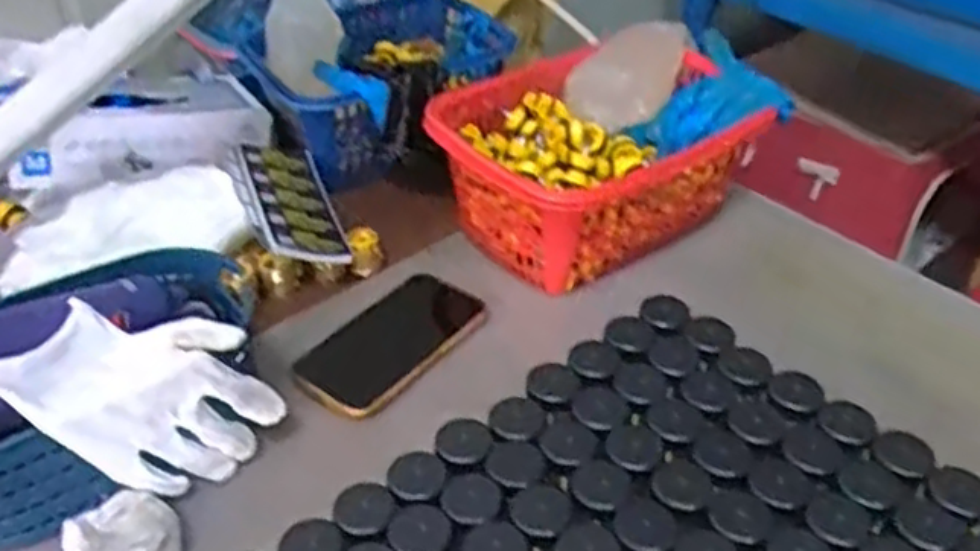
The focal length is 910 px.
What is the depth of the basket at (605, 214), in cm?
79.3
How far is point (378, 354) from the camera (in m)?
0.681
